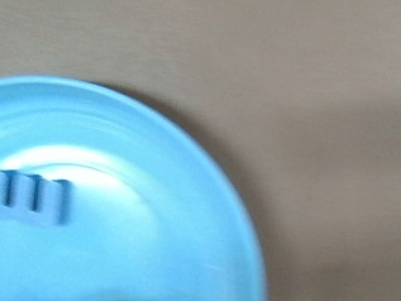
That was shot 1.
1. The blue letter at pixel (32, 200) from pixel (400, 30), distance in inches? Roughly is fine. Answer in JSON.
{"answer_in": 8}
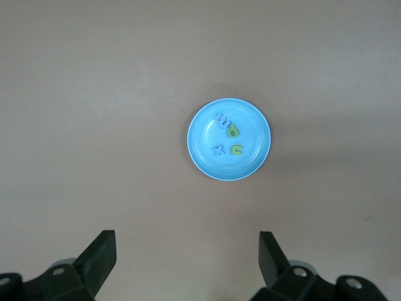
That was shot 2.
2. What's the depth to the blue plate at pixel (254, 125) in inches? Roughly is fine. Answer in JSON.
{"answer_in": 23}
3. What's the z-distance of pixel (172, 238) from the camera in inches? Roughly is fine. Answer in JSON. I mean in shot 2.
{"answer_in": 26}
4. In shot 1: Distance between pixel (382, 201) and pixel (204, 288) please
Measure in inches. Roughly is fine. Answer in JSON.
{"answer_in": 4}
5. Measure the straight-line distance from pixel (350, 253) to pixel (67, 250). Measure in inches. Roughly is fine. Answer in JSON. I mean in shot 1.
{"answer_in": 6}
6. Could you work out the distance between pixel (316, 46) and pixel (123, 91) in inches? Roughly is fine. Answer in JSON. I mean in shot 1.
{"answer_in": 4}
